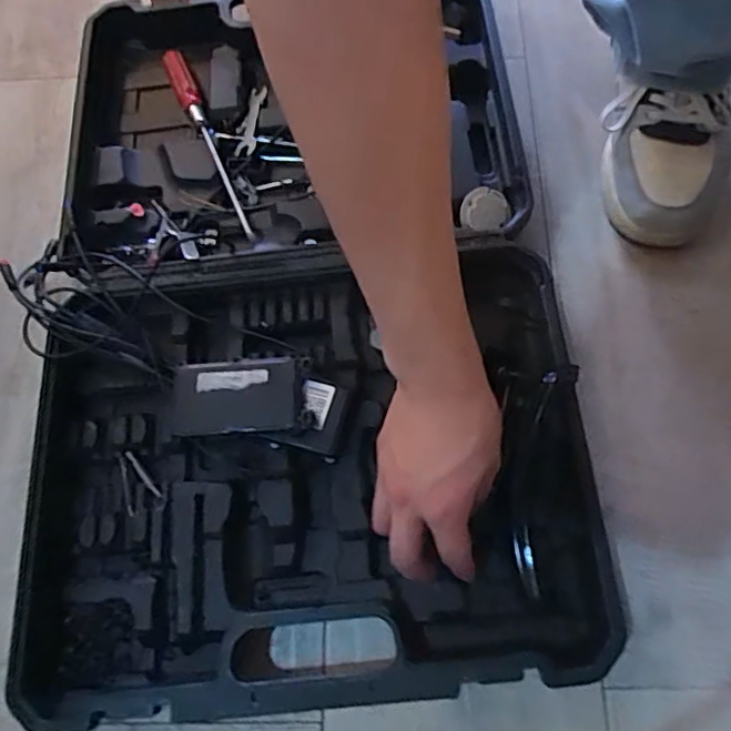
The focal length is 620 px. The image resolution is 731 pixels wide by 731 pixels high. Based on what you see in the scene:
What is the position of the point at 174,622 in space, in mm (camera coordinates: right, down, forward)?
(-137, 186, 462)

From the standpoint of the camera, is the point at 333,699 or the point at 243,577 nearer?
the point at 333,699

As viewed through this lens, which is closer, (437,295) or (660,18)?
(437,295)

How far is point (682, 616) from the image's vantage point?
0.450 metres

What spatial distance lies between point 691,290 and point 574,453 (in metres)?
0.199

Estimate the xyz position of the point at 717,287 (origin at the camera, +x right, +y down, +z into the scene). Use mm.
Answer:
(303, -67, 525)

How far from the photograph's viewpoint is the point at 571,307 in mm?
541

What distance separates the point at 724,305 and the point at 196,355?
0.452 metres

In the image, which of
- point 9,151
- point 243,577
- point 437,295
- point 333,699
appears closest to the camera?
point 437,295

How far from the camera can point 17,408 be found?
54.9cm

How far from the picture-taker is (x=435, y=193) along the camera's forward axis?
0.307m

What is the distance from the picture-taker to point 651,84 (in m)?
0.513

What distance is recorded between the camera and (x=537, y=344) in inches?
20.26

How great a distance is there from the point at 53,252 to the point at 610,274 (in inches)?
19.55

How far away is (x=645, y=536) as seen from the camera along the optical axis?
0.472 metres

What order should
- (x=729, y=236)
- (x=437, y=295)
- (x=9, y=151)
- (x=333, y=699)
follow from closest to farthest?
(x=437, y=295), (x=333, y=699), (x=729, y=236), (x=9, y=151)

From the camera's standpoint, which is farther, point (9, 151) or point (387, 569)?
point (9, 151)

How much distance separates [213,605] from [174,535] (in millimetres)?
60

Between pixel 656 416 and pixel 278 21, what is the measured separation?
1.344 ft

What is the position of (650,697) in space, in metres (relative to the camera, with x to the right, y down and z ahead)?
(0.200, 0.232, 0.435)

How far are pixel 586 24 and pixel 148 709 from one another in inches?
28.34

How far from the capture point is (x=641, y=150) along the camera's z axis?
51.9 centimetres

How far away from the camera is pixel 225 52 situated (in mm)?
630
